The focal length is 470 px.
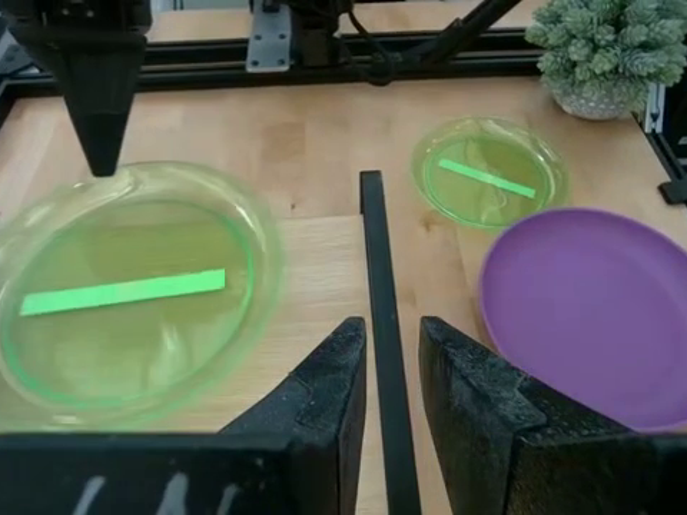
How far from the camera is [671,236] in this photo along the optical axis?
1.382 feet

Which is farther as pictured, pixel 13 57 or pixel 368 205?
pixel 13 57

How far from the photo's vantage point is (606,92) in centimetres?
45.6

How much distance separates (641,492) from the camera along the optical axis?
0.035 metres

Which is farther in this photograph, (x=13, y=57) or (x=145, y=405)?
(x=13, y=57)

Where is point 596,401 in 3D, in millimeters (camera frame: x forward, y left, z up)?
(328, -183, -104)

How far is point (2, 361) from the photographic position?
217mm

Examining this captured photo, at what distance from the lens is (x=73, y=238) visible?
25.4 cm

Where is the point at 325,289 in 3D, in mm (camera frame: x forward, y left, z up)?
(233, 9, -16)

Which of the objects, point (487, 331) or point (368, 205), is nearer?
point (368, 205)

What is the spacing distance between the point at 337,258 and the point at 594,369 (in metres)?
0.234

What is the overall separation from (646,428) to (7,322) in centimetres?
38.5

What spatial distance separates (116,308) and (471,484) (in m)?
0.207

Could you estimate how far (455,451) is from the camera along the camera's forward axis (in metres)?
0.078

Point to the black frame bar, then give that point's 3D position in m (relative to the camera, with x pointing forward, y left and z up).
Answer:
(372, 258), at (0.205, -0.013, 0.000)

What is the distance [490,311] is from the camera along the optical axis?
365 millimetres

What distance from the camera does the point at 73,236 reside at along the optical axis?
255mm

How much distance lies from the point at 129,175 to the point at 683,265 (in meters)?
0.428
